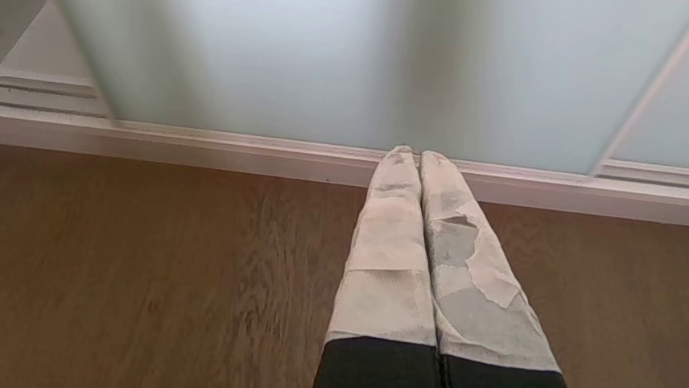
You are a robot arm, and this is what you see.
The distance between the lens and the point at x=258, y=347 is 0.745 m.
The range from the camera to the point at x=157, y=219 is 0.854 m.
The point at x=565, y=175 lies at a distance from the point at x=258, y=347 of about 0.553 m.
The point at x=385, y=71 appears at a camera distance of 0.704 m.
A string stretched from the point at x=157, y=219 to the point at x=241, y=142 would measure 0.184 m.
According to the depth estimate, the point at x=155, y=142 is 0.877 m from the camera.
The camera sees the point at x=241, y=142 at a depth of 0.856 m.
